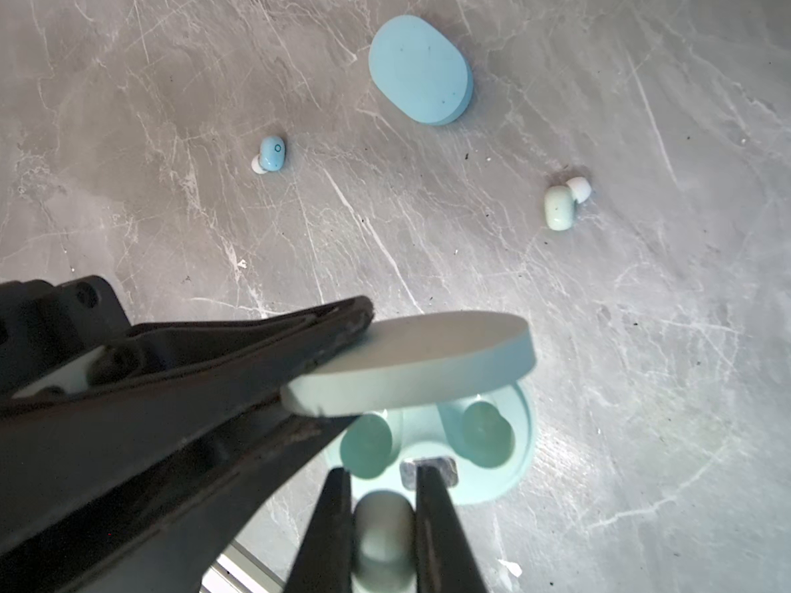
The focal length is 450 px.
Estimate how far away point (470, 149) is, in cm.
25.1
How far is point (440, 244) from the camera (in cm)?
26.3
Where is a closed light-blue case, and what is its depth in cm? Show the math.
Location: (422, 69)
Edges: (377, 31), (463, 112)
Size in the image = √((463 − 377)² + (112 − 31)²) = 118 px
Real size ≈ 6.2 cm
Depth = focal length × real size / size in the image = 450 × 6.2 / 118 = 23.6 cm
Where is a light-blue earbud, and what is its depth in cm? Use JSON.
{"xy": [272, 154], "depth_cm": 28.6}
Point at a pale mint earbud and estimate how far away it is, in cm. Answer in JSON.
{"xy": [384, 538], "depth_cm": 8.3}
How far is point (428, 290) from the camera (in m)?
0.269
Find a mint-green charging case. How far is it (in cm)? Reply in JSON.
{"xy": [511, 470], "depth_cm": 11.8}
